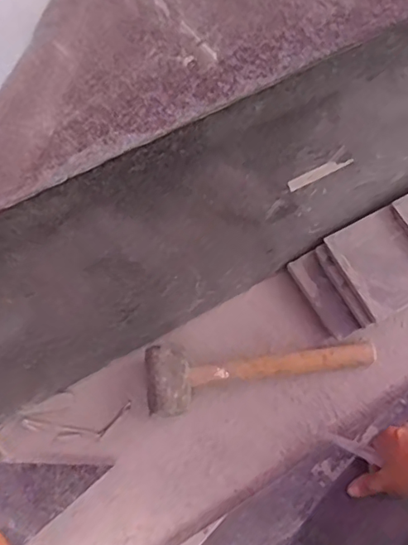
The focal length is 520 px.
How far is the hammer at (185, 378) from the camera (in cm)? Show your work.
Opposite edges: (145, 365), (375, 360)
True size across the view ~ 32.7 cm
Apparent size = sqrt((375 - 145)**2 + (365 - 360)**2) = 230 px
Depth = focal length * true size / apparent size = 520 * 32.7 / 230 = 73.9 cm
